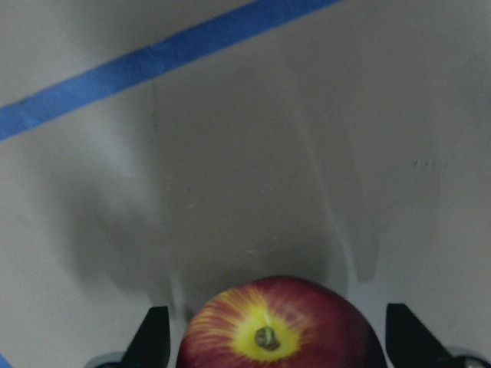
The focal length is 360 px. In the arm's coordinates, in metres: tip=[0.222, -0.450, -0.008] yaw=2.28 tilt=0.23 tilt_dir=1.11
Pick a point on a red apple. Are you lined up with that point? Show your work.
Red apple: at (277, 321)
Going straight down, the gripper lands at: (275, 312)
Offset right in the image ≈ -0.006 m
Offset up in the image ≈ 0.029 m, after correcting for the viewing angle (in raw pixels, the point is below the landing spot)
Image right, in the arm's axes = (cos(yaw), sin(yaw)) = (cos(2.28), sin(2.28)) = (-0.651, 0.759)
Image up, in the arm's axes = (-sin(yaw), cos(yaw)) = (-0.759, -0.651)
Move = offset right × image right + offset up × image up = -0.006 × (-0.651, 0.759) + 0.029 × (-0.759, -0.651) = (-0.018, -0.023) m
Target = tip + move = (0.222, -0.450) + (-0.018, -0.023) = (0.204, -0.473) m
Length of the move = √((-0.018)² + (-0.023)²) = 0.029 m
Lined up (within 0.02 m)? 0.029 ≥ 0.02, so no
